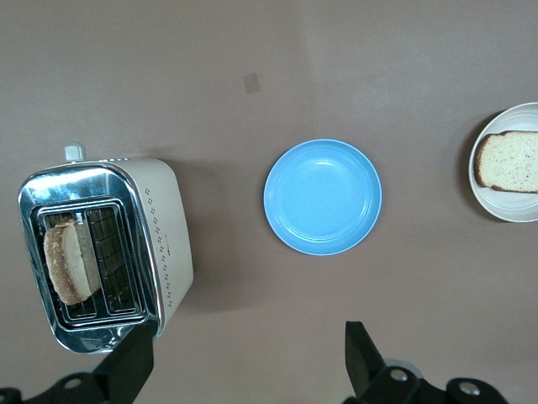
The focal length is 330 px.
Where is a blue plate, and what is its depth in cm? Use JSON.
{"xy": [322, 194], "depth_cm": 56.5}
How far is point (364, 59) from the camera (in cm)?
53.5
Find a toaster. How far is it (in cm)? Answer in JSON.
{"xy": [126, 199], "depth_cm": 39.1}
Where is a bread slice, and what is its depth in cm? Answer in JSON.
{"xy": [507, 155], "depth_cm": 54.4}
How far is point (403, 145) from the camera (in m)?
0.559
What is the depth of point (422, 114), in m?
0.550
